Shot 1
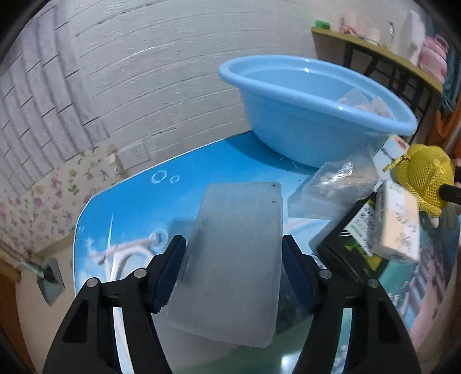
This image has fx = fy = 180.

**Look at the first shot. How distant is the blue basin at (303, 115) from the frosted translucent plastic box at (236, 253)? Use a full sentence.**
The real-world distance between the frosted translucent plastic box at (236, 253) and the blue basin at (303, 115) is approximately 10.9 centimeters.

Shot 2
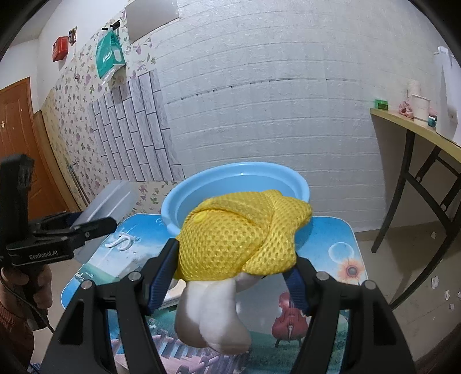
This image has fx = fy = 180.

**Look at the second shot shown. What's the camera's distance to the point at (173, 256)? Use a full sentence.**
From the lens, the point at (173, 256) is about 9.6 centimeters away.

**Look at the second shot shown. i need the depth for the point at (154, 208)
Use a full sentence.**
The point at (154, 208) appears at a camera distance of 109.3 centimeters.

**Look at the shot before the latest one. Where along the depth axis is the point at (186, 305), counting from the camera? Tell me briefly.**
The point at (186, 305) sits 7.8 centimeters from the camera.

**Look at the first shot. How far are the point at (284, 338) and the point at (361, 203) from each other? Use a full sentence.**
The distance from the point at (284, 338) to the point at (361, 203) is 12.9 centimeters.

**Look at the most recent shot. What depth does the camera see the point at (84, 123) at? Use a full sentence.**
The z-distance from the camera to the point at (84, 123) is 85.1 centimeters.

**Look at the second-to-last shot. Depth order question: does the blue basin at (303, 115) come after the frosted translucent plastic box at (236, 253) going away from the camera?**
yes

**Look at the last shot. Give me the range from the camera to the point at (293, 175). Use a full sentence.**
In camera coordinates, the point at (293, 175) has a depth of 31.3 centimeters.

